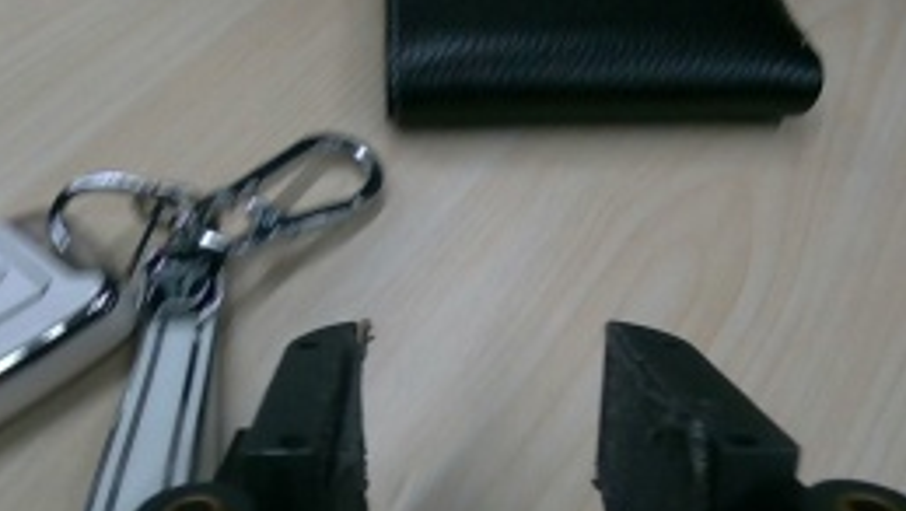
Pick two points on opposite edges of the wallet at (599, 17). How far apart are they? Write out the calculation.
Real size ~ 9.3 cm
Endpoints: (390, 17), (788, 17)
Size in pixels = 788 - 390 = 398 px
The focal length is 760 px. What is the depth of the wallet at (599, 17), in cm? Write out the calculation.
Depth = focal length * real size / size in pixels = 760 * 9.3 / 398 = 17.8 cm
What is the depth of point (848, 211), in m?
0.166
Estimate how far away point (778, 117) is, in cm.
18.0
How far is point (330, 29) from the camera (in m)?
0.194
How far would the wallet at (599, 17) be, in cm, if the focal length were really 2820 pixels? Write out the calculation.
Depth = focal length * real size / size in pixels = 2820 * 9.3 / 398 = 65.9 cm
